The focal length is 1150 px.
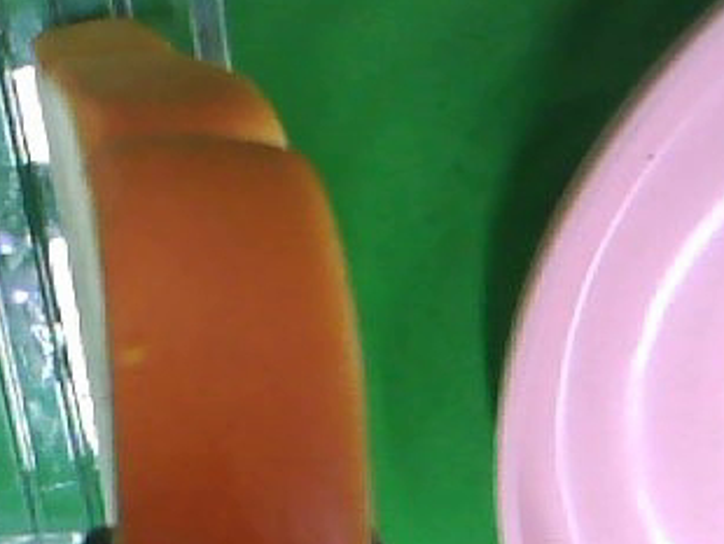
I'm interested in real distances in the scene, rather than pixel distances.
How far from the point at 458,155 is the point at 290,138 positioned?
0.03m

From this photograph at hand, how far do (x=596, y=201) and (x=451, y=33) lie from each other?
0.130ft

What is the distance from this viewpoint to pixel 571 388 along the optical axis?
21.0cm

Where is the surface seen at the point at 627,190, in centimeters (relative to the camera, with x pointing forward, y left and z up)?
(19.9, -4.3, 1.3)

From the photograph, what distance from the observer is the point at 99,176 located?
0.09 metres

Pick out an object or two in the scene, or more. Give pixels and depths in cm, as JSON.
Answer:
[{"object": "toy bread slice", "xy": [239, 503], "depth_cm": 8.1}]

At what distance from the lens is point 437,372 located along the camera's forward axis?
0.726ft

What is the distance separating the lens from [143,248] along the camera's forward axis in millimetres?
83

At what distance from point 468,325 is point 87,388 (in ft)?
0.24

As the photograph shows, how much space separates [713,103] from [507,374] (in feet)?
0.18

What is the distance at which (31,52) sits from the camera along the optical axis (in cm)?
19.1

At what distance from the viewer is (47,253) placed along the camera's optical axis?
0.679ft

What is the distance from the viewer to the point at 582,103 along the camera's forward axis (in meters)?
0.21

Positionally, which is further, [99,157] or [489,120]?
[489,120]

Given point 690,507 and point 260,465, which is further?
point 690,507

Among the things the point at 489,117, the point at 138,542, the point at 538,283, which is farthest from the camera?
the point at 489,117

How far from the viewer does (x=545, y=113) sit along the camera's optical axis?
0.689ft

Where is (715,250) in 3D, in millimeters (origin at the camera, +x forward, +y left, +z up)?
(212, -61, 4)
